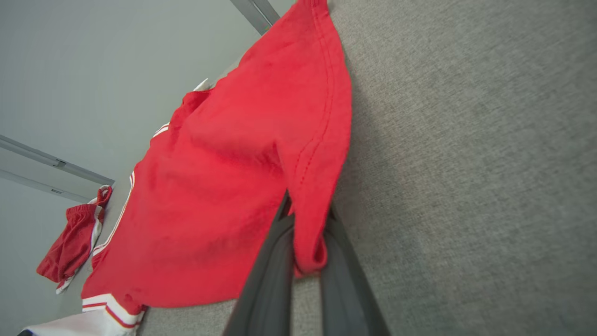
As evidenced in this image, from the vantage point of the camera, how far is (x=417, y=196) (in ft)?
0.374

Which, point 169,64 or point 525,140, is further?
point 169,64

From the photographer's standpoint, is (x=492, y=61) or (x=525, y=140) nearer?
(x=525, y=140)

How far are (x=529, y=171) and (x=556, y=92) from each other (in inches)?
1.54

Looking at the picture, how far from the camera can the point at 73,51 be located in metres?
0.589

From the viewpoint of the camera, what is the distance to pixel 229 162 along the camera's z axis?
19.2 centimetres

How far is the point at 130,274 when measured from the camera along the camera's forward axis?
0.225 meters

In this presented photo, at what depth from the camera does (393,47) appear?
0.159m

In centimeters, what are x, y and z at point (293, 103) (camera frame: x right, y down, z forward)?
(-0.4, -4.8, 17.4)

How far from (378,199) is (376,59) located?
0.103 metres

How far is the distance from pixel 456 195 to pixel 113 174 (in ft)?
3.972

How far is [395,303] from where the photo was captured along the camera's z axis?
104 mm

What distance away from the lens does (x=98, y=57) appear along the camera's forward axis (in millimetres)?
611

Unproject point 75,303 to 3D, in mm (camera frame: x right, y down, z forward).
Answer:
(-370, 227, 356)

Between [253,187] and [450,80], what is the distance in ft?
0.456

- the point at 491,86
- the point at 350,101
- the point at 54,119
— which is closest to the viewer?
the point at 491,86

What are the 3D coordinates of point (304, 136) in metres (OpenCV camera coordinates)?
(0.003, -0.018, 0.141)

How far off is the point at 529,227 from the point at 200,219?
0.198 m

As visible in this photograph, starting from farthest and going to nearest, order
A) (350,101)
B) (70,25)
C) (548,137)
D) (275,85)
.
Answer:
(70,25), (275,85), (350,101), (548,137)

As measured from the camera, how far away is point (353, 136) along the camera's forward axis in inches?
5.83

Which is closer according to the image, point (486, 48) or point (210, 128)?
point (486, 48)

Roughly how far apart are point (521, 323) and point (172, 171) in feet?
0.914

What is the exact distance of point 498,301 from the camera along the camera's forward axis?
84mm
